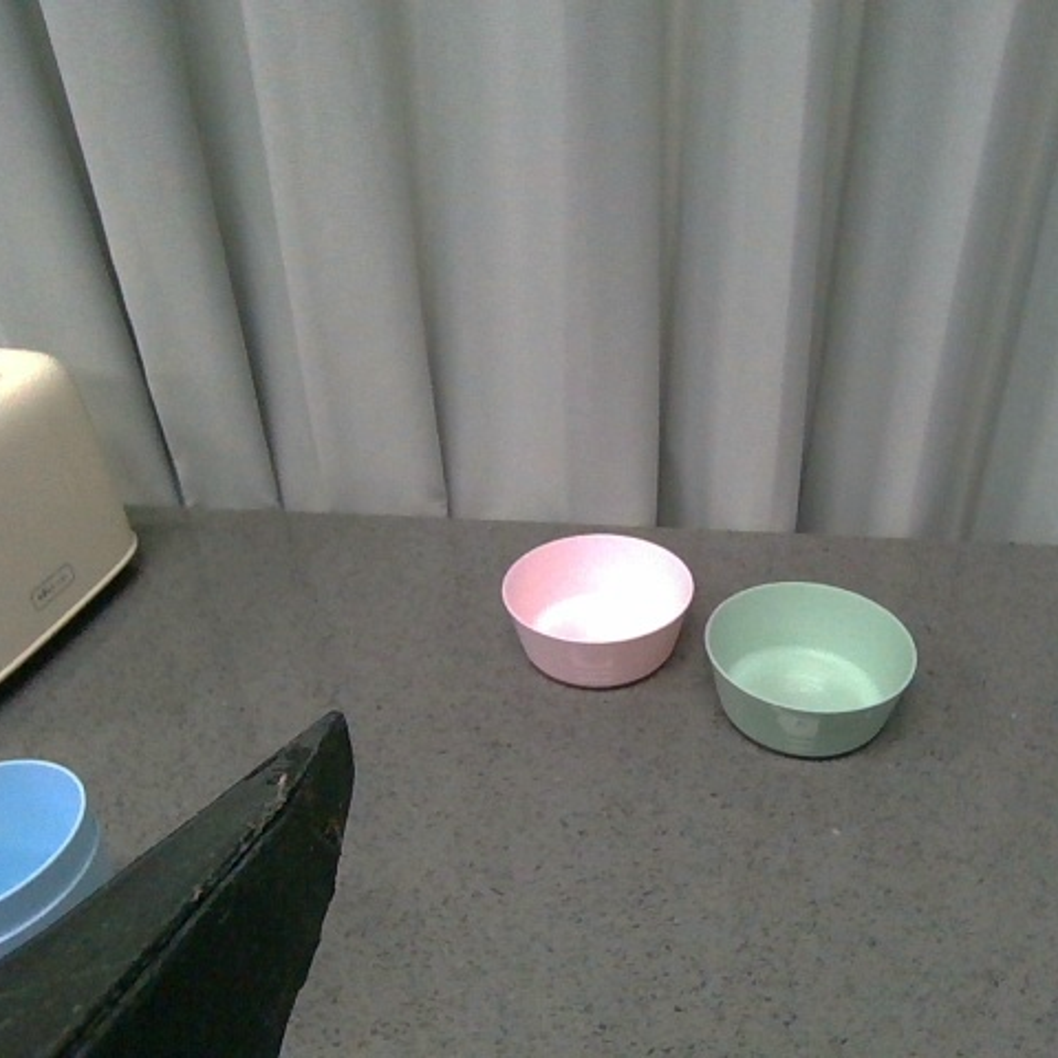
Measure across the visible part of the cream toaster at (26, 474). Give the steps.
True span ≈ 19.8 cm
Edges: (26, 351), (26, 657)
Span in pixels = 657 - 351 = 306 px
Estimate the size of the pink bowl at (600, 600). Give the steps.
True span ≈ 11.4 cm
Edges: (508, 610), (686, 610)
Span in pixels = 686 - 508 = 178 px
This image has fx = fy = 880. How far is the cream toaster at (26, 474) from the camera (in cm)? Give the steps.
Depth = focal length * true span / span in pixels = 880 * 19.8 / 306 = 56.9 cm
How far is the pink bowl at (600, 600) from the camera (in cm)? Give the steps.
Depth = focal length * true span / span in pixels = 880 * 11.4 / 178 = 56.4 cm
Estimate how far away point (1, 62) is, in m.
0.549
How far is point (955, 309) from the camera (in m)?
0.615
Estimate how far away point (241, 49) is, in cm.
55.6
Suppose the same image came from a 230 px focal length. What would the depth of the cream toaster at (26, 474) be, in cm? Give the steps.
Depth = focal length * true span / span in pixels = 230 * 19.8 / 306 = 14.9 cm
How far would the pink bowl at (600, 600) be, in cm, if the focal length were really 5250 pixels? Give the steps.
Depth = focal length * true span / span in pixels = 5250 * 11.4 / 178 = 336.2 cm
